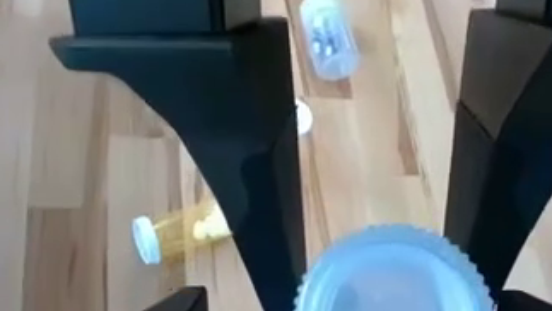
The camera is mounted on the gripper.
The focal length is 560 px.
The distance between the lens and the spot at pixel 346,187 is forty centimetres.
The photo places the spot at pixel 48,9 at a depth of forty centimetres.
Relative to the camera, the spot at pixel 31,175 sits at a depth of thirty-four centimetres.
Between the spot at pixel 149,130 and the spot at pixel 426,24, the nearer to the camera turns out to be the spot at pixel 149,130.
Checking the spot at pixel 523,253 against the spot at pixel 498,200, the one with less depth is the spot at pixel 498,200.
